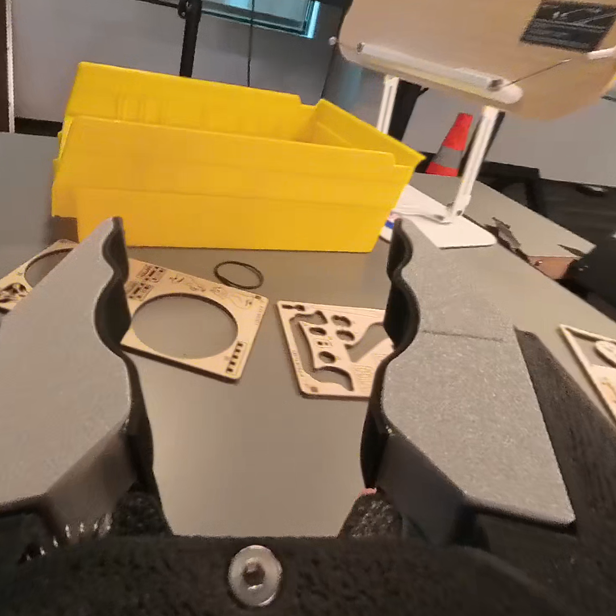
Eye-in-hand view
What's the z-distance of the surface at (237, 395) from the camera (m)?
In camera coordinates, the surface at (237, 395) has a depth of 0.254 m.

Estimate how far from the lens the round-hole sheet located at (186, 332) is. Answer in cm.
Along the camera's viewing axis, the round-hole sheet located at (186, 332) is 28.3 cm out.

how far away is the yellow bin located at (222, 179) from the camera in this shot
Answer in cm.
From the lens, the yellow bin located at (222, 179) is about 33.2 cm away.

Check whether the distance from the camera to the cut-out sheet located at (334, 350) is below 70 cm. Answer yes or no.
Yes

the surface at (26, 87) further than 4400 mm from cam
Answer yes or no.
No

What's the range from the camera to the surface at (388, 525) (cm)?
The distance from the camera to the surface at (388, 525) is 6.3 cm.

